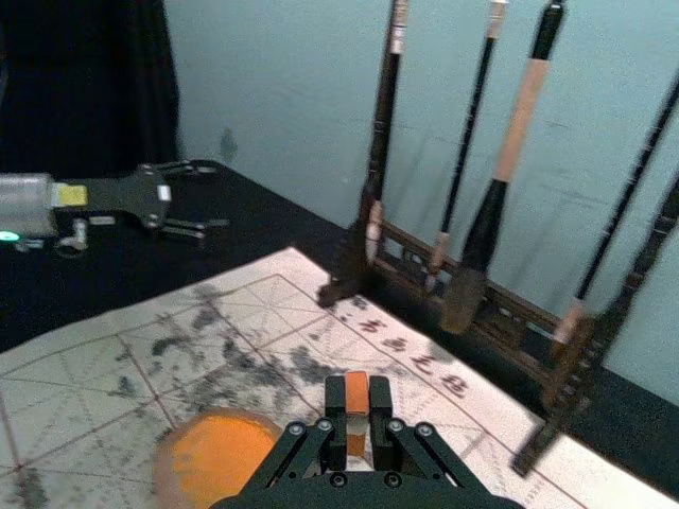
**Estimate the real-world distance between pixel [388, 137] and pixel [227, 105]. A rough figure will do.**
0.52 m

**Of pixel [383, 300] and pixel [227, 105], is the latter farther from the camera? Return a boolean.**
true

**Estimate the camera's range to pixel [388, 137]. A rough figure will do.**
0.39 m

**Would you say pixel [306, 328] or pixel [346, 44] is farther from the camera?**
pixel [346, 44]

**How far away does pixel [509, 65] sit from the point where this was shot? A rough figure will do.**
0.41 m

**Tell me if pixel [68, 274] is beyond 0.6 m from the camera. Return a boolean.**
false

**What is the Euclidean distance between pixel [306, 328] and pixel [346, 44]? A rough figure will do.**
0.38 m

